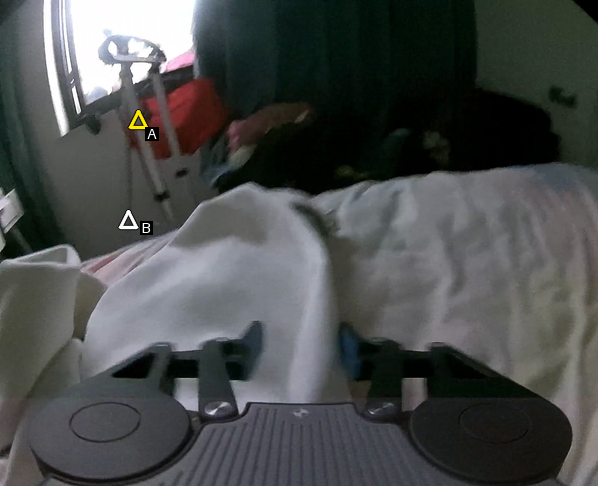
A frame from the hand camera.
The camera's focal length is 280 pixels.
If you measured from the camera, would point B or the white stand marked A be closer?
white stand marked A

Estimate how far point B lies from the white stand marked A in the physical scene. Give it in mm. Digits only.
830

